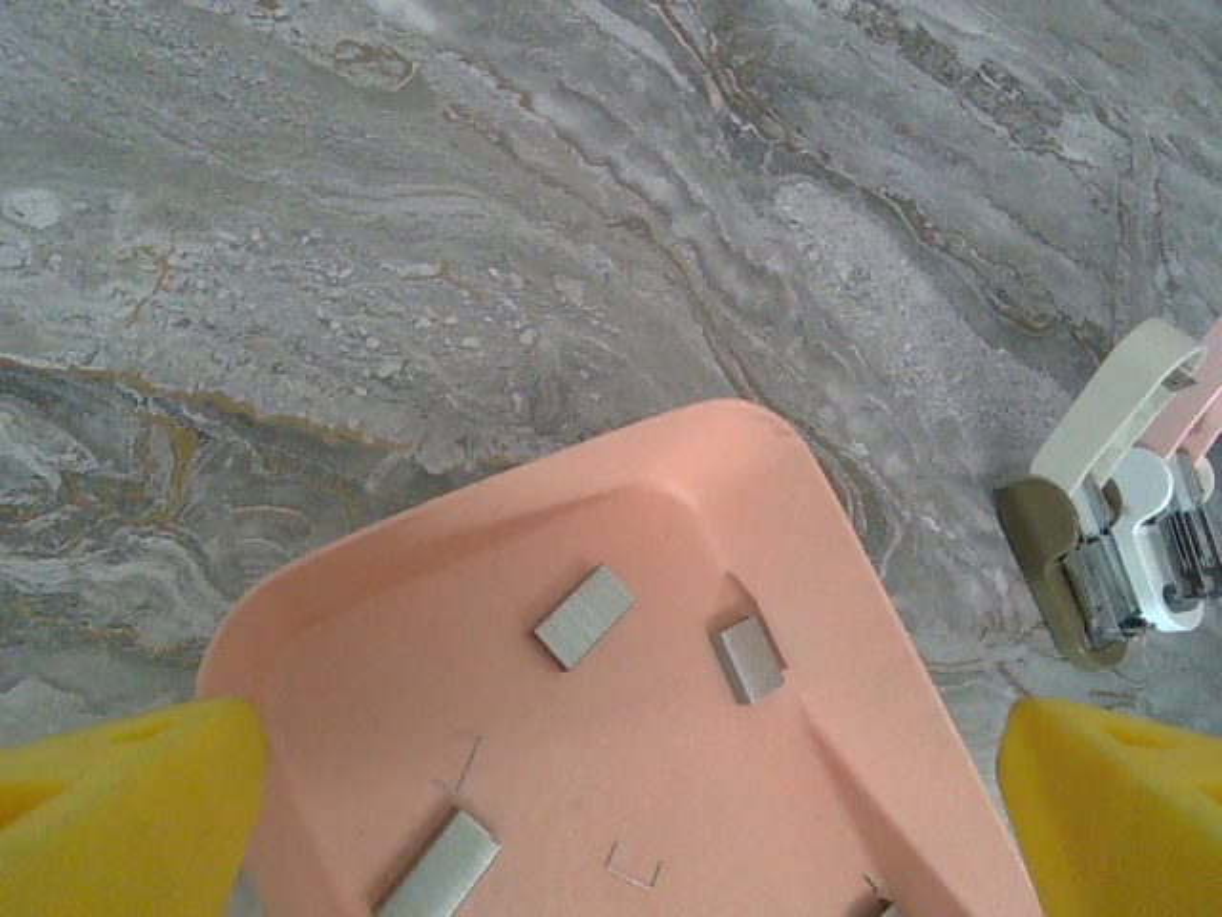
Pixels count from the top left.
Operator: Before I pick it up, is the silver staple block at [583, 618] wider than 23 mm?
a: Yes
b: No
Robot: b
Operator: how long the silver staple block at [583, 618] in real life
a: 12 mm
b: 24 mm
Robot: b
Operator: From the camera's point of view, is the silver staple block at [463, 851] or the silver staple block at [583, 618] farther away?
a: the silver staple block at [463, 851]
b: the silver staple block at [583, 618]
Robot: b
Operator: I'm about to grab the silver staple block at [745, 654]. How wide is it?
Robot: 14 mm
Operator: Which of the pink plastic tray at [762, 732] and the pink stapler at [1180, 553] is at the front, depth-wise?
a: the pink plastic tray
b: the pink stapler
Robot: a
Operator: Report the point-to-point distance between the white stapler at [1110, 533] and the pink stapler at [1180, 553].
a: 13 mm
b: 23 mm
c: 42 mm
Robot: c
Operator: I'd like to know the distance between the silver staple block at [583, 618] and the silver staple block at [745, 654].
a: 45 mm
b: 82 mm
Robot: a
